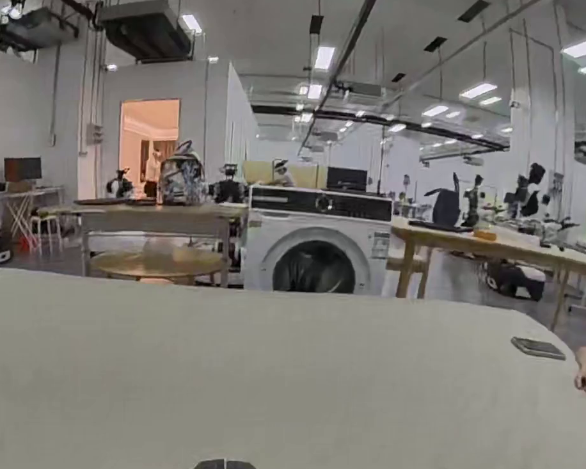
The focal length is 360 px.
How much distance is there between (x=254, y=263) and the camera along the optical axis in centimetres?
150.0

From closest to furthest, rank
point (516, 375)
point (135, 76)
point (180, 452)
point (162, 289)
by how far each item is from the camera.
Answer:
1. point (180, 452)
2. point (516, 375)
3. point (162, 289)
4. point (135, 76)

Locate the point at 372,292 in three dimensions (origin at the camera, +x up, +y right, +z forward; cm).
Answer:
(-23.7, 34.6, 154.0)

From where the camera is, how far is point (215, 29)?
7.436 m

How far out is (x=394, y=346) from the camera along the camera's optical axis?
2.269 ft

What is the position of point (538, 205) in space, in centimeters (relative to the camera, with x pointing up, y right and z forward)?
(45.9, 283.3, 367.0)

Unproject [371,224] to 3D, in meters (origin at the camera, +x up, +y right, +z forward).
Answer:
(0.047, 0.320, 1.483)

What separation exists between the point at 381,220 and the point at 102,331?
1170 mm

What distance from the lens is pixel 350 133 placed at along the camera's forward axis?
8.174m

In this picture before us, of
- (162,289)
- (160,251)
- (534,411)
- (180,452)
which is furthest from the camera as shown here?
(160,251)

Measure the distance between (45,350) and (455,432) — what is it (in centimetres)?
65.6

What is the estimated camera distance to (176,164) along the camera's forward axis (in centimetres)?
169.5

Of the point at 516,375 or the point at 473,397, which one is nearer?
the point at 473,397

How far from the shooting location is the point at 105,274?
5.264 ft

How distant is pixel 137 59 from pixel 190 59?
3.141 ft

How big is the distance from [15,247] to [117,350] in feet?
14.600

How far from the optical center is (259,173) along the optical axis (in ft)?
25.094

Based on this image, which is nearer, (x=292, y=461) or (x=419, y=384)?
(x=292, y=461)

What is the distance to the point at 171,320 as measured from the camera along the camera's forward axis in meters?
0.706

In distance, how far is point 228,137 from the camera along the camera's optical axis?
6.569 m

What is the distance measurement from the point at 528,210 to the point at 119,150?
644.5 cm

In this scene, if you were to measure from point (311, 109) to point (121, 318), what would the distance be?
319.72 inches
